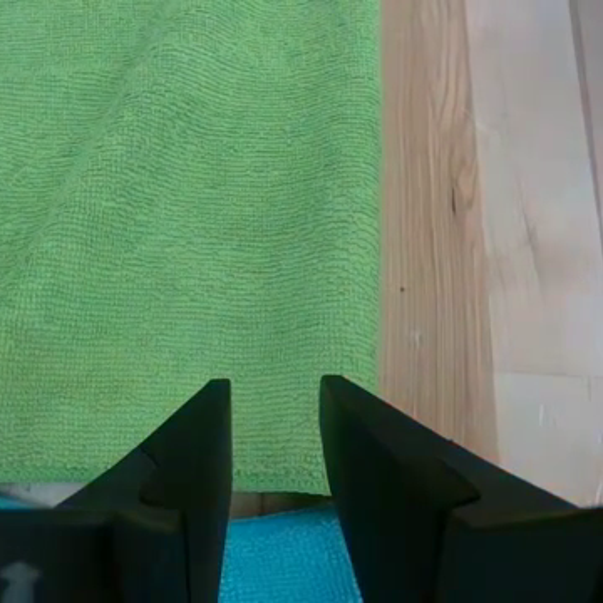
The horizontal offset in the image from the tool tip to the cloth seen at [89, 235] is 58 mm to the left.
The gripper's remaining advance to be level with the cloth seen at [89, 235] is 93 mm.
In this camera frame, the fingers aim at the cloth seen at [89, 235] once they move up.
